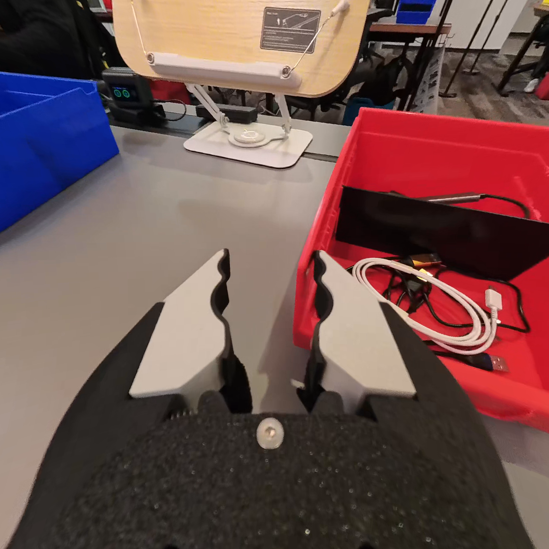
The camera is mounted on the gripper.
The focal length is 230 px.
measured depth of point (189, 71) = 31.0 cm
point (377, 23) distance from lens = 151.1 cm
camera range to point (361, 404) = 6.4 cm
